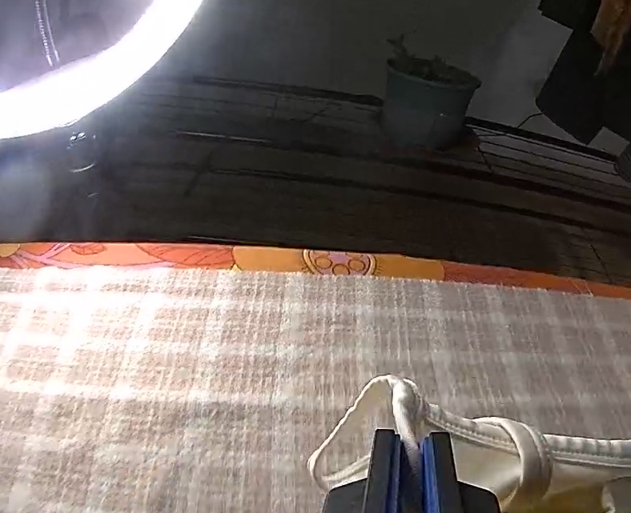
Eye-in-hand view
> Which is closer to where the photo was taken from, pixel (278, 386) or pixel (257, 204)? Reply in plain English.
Pixel (278, 386) is nearer the lens.
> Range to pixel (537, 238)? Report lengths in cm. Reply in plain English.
Roughly 102.0 centimetres.
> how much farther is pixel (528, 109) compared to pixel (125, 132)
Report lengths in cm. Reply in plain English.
Pixel (528, 109) sits 50.1 centimetres further back.
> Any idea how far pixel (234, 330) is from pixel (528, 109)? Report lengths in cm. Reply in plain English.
About 119.0 centimetres.
